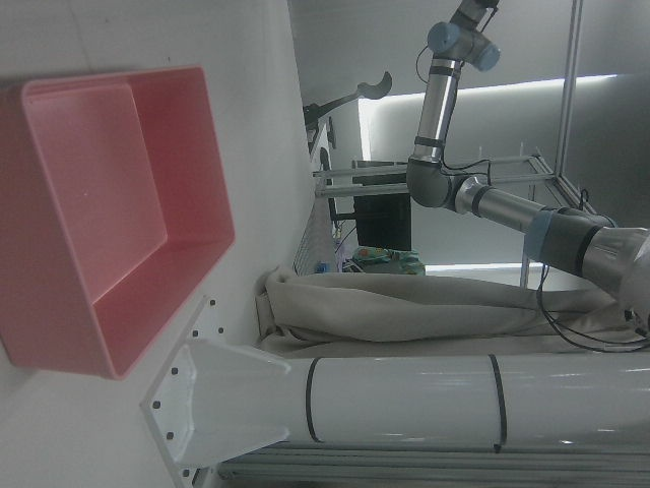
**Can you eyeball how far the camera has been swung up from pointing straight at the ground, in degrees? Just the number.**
81

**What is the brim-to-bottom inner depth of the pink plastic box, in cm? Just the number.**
9.7

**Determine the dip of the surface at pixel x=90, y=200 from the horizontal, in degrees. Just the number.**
1

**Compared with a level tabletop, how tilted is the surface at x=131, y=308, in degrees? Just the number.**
89

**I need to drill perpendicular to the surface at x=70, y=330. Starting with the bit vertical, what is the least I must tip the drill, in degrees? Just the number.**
86

